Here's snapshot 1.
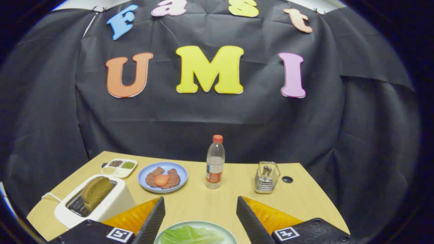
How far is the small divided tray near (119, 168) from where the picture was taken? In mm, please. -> Roughly 537 mm
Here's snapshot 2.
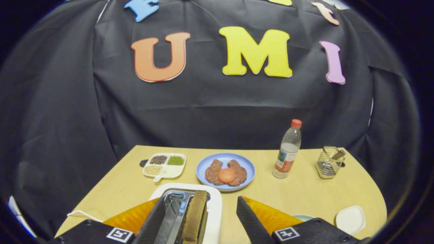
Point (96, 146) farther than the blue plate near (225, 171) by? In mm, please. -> Roughly 148 mm
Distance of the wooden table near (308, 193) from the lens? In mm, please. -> Roughly 368 mm
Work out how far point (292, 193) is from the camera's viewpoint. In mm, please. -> Roughly 379 mm
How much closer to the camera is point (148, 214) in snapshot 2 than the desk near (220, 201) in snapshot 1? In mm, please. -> 349 mm
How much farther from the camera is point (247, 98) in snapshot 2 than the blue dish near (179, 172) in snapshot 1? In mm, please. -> 149 mm
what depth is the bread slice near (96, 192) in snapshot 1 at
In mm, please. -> Roughly 192 mm
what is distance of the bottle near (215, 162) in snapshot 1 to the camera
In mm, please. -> Roughly 482 mm
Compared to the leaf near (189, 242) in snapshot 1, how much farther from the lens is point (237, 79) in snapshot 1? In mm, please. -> Roughly 537 mm
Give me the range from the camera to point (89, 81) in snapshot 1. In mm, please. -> Roughly 647 mm
